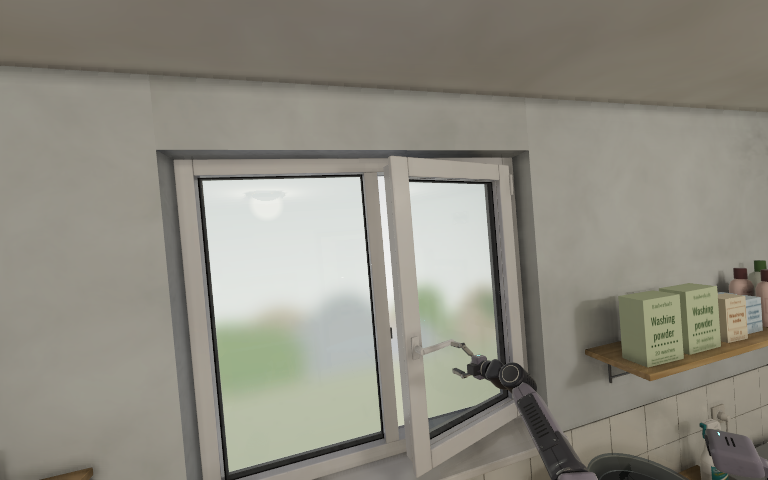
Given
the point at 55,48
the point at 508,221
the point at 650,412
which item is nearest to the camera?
the point at 55,48

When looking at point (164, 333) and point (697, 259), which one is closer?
point (164, 333)

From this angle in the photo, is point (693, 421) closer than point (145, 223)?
No

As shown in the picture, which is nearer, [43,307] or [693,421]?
[43,307]

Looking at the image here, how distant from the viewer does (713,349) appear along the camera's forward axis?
3.306ft

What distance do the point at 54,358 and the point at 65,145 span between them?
1.732ft

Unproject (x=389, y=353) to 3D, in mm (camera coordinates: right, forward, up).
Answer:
(20, 974, -407)

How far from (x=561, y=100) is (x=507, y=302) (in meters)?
0.826

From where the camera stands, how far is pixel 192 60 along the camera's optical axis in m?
0.683

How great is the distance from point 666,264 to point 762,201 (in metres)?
0.772

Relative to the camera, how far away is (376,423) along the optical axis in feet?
3.382

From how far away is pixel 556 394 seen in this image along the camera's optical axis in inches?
41.54

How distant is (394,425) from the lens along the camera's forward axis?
97.6 centimetres

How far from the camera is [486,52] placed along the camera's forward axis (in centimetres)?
74.6

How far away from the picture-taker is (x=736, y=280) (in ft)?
4.055

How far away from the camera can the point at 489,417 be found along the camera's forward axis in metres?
0.992

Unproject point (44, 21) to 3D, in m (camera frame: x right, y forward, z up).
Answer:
(-0.674, 0.539, 0.434)

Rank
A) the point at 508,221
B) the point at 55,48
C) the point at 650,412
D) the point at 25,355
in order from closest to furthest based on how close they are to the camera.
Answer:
1. the point at 55,48
2. the point at 25,355
3. the point at 508,221
4. the point at 650,412

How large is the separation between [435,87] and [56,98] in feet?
3.358

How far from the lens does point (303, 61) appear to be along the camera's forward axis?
28.39 inches

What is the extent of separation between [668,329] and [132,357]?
5.461 ft

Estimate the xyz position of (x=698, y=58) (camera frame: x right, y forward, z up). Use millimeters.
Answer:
(998, 861, 576)

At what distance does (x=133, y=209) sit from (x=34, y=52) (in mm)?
383
